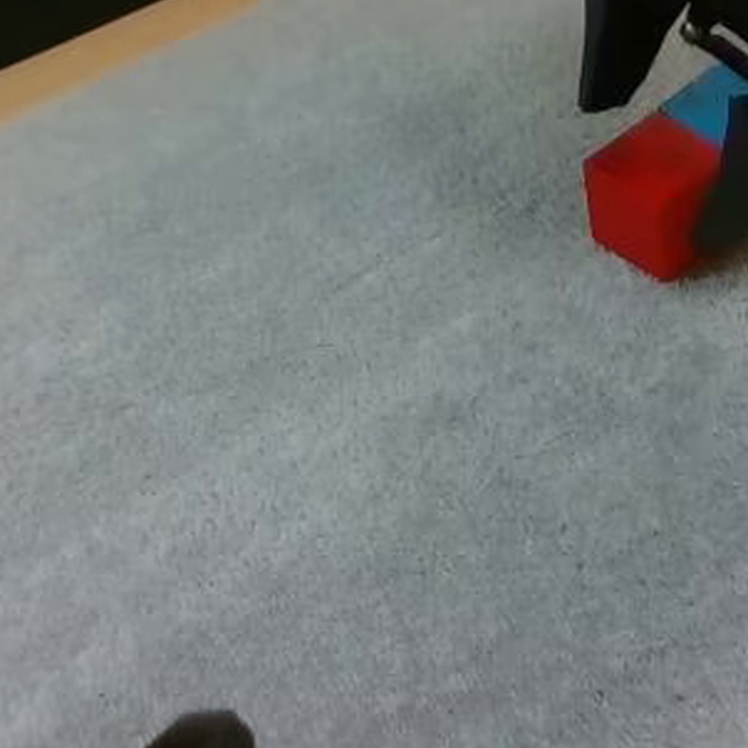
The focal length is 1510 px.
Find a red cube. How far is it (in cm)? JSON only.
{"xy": [647, 182], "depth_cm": 54.0}
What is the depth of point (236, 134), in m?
0.654
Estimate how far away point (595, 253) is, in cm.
57.6
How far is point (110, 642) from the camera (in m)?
0.474
